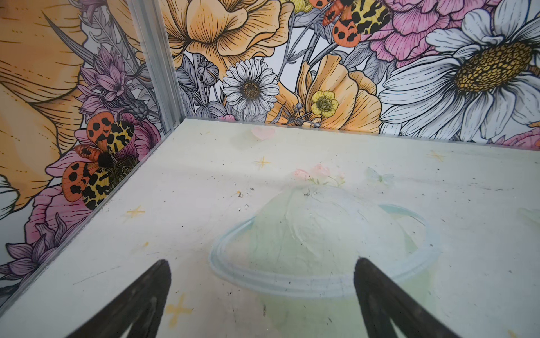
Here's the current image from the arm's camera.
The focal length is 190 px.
what is distance of the spot at pixel column 207, row 292 to the camera
Reply in plain English.

In this image, the depth of the spot at pixel column 207, row 292 is roughly 0.184 m.

So how far away from us is the spot at pixel column 114, row 171 in this picture? Reply in plain English.

The spot at pixel column 114, row 171 sits 0.336 m from the camera.

Roughly how much farther back than the spot at pixel column 339, row 211 is the spot at pixel column 187, row 77? Reply in plain English.

The distance from the camera to the spot at pixel column 187, row 77 minus the distance to the spot at pixel column 339, row 211 comes out to 0.181 m.

Need depth of the spot at pixel column 185, row 300 from the camera. Reply in plain English.

The spot at pixel column 185, row 300 is at a depth of 0.179 m.

Tell me the distance between the spot at pixel column 207, row 292 and the spot at pixel column 339, row 211. Reply in plain English.

The real-world distance between the spot at pixel column 207, row 292 and the spot at pixel column 339, row 211 is approximately 0.182 m.

What's the distance from my viewpoint to the spot at pixel column 315, row 227? Reply in plain English.

The camera sees the spot at pixel column 315, row 227 at a depth of 0.238 m.

